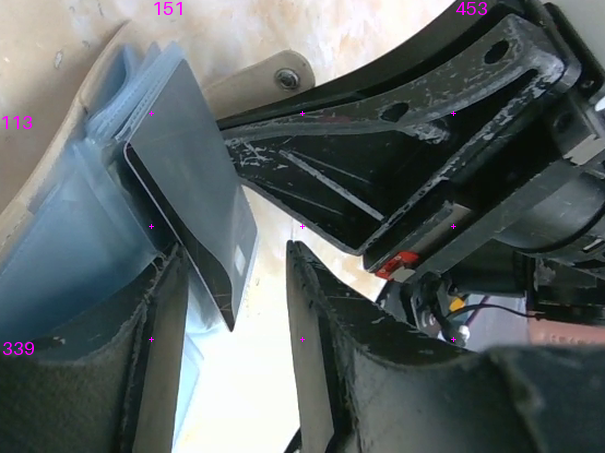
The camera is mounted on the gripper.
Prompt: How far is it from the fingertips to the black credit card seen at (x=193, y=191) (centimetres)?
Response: Around 2.4 centimetres, I'd say.

